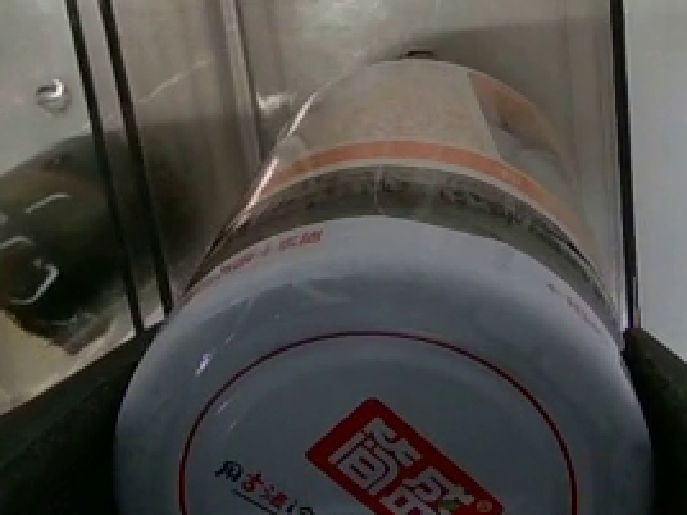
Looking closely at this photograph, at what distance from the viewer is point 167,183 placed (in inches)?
8.93

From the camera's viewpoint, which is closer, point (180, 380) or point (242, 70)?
point (180, 380)

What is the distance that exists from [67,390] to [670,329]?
14.2 cm

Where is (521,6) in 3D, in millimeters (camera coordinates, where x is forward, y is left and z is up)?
(197, -36, 50)

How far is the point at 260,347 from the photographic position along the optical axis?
0.105 meters

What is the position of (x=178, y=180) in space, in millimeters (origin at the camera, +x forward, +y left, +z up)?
(226, 36, 17)

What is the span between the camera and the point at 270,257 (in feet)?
0.354

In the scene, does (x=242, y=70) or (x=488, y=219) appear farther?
(x=242, y=70)

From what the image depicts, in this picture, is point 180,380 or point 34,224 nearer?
point 180,380

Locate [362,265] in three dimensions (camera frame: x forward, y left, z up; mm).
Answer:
(103, -2, -1)

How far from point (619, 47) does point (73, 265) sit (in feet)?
0.381

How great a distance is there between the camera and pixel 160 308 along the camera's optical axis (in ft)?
0.781

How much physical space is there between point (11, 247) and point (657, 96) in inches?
5.04

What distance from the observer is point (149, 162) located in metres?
0.226

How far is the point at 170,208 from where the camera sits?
0.752ft

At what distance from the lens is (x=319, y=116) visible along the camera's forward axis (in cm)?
17.9

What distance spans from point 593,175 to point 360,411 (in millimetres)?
118

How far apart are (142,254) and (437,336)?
0.142 metres

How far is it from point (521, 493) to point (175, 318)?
0.137 feet

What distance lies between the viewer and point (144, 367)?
11.1 cm

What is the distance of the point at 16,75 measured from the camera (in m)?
0.225
